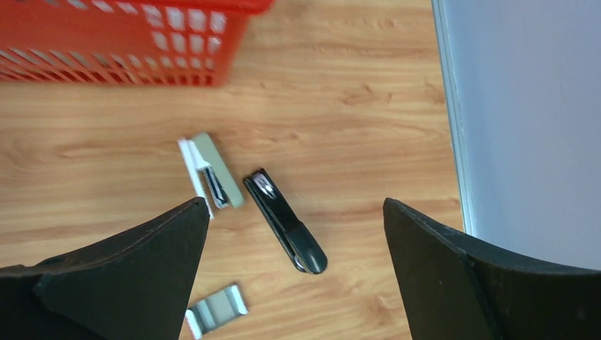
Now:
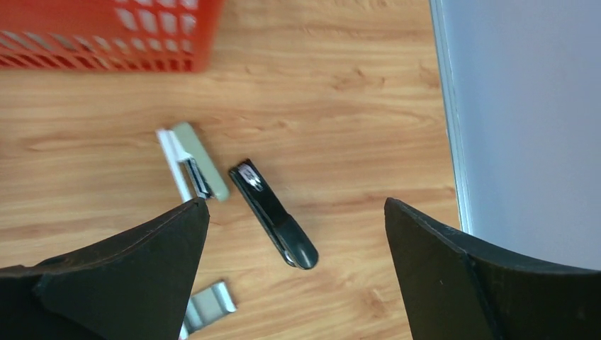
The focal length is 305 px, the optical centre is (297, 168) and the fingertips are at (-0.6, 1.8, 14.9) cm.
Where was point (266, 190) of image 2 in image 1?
[278, 198]
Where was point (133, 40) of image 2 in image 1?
[162, 58]
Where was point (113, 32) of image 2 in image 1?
[145, 52]
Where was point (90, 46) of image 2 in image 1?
[123, 63]
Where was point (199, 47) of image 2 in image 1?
[220, 64]
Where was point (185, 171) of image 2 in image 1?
[203, 179]
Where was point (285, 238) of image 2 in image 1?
[296, 243]
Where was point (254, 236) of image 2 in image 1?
[266, 242]
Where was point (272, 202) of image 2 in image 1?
[284, 210]
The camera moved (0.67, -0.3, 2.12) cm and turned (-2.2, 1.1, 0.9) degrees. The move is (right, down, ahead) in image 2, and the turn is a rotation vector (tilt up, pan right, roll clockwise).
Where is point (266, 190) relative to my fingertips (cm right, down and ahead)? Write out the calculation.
In image 1: (278, 198)
Lens distortion: small
Without the rotation = (278, 198) rotated by (2.2, -1.1, -0.9) degrees = (273, 187)
Parallax in x = 273 - 266 = 7 px, too small to triangulate
Depth by eye ≈ 34.5 cm
Right of the camera = (x - centre x) · depth / focal length = (266 - 297) · 34.5 / 305 = -3.5 cm
Down from the camera = (y - centre y) · depth / focal length = (190 - 168) · 34.5 / 305 = 2.5 cm
Offset = (right, down, depth) - fingertips = (-3.5, 2.5, 34.5) - (-0.6, 1.8, 14.9) = (-2.9, 0.7, 19.6) cm
Is that point where the fingertips would close? no
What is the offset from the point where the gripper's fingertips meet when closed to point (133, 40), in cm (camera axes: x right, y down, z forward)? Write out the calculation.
In image 1: (162, 58)
Lens distortion: small
Without the rotation = (162, 58) rotated by (2.2, -1.1, -0.9) degrees = (151, 46)
Parallax in x = 151 - 133 = 18 px
Pixels from centre = 151 - 297 = -146 px
Depth = (focal length · move right - pixels from centre · move ahead) / parallax = (305 · 0.67 - (-146) · 2.12) / 18 = (204.35 - (-309.52)) / 18 = 513.87 / 18 = 28.5 cm
Right of the camera ≈ -15.4 cm
Down from the camera ≈ -12.1 cm
Offset = (right, down, depth) - fingertips = (-15.4, -12.1, 28.5) - (-0.6, 1.8, 14.9) = (-14.8, -13.9, 13.6) cm
Is that point where the fingertips would close? no
